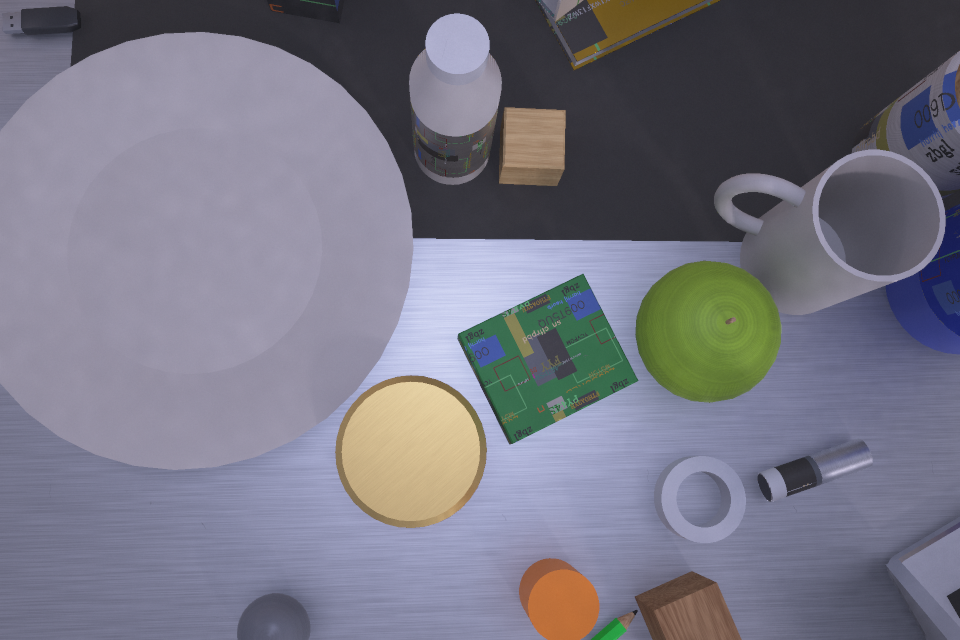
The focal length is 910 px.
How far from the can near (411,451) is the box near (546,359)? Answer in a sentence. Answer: The distance separating the box near (546,359) and the can near (411,451) is roughly 9.4 cm.
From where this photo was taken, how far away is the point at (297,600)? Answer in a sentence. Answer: In this image, the depth of the point at (297,600) is roughly 52.7 cm.
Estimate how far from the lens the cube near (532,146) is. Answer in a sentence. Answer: The range from the camera to the cube near (532,146) is 53.5 cm.
